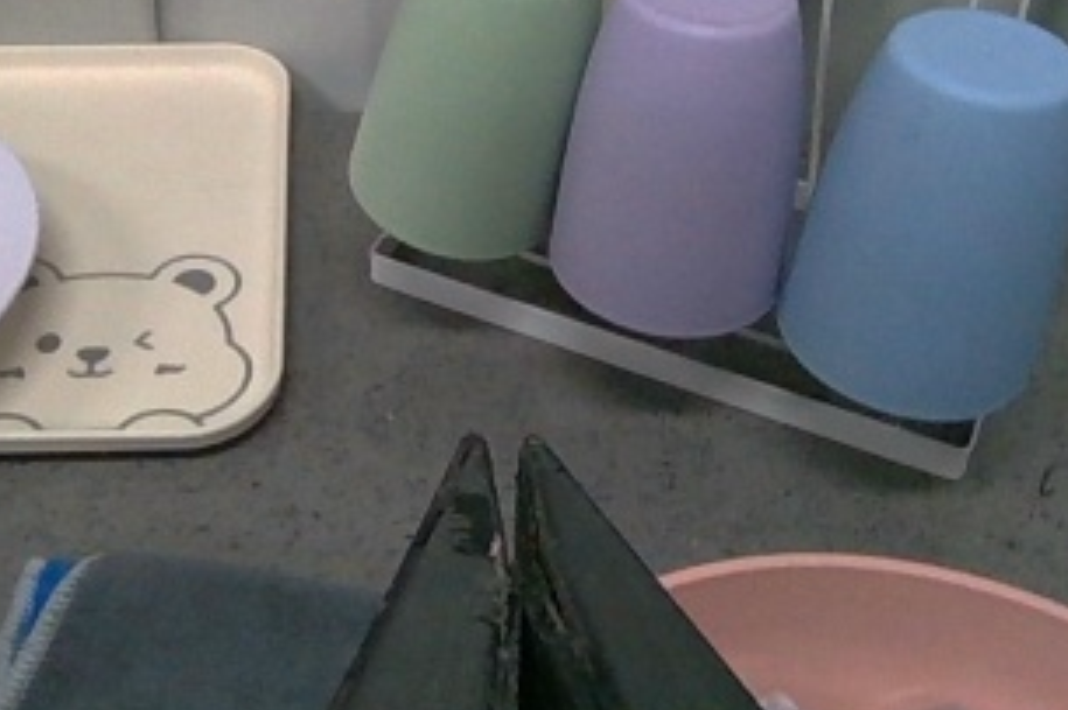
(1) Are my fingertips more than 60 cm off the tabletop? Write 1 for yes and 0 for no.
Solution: 0
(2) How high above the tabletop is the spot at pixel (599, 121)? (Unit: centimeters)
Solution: approx. 12.1 cm
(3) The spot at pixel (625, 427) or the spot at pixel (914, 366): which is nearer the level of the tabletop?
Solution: the spot at pixel (625, 427)
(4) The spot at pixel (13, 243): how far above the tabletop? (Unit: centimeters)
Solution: approx. 3.4 cm
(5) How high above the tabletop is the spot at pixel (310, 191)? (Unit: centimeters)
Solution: approx. 0.0 cm
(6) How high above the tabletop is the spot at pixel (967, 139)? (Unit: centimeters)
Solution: approx. 14.7 cm
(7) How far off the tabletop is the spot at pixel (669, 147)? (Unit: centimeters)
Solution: approx. 12.2 cm
